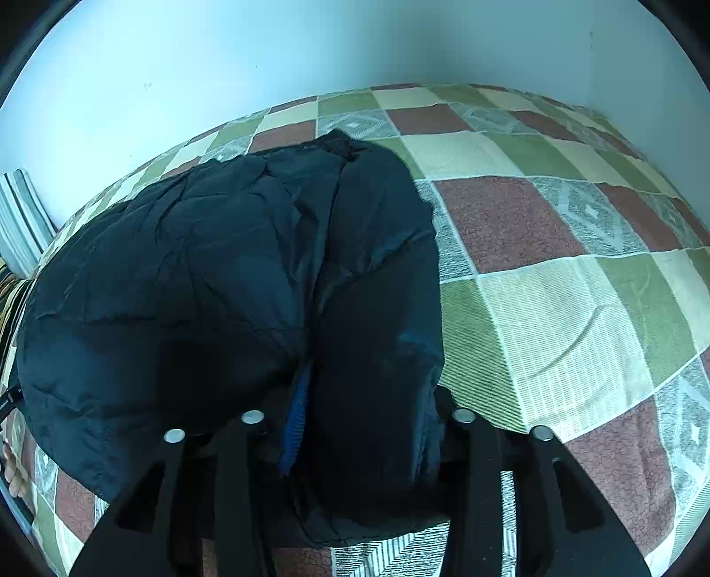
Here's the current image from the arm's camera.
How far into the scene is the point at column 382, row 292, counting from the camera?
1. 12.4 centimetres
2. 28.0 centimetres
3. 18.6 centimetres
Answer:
1.
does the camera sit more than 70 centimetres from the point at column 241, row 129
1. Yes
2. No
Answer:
2.
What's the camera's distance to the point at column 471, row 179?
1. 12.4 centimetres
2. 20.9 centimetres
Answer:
2.
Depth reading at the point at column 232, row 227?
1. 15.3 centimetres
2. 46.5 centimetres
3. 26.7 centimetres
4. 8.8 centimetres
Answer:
1.
